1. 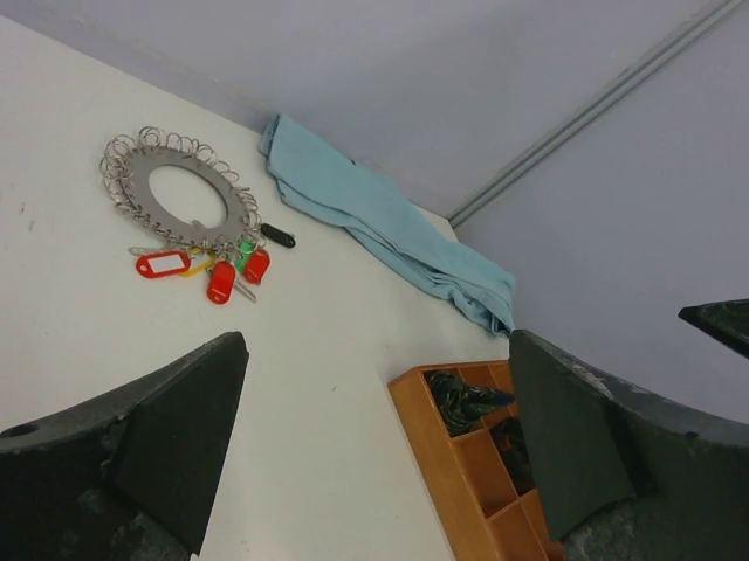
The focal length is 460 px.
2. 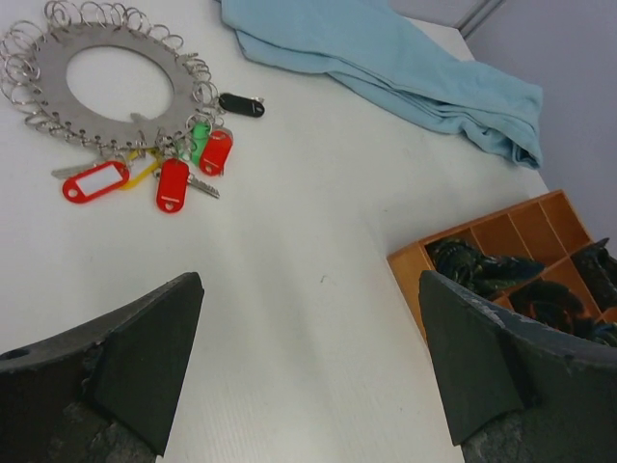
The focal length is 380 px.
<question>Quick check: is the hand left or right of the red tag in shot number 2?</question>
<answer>right</answer>
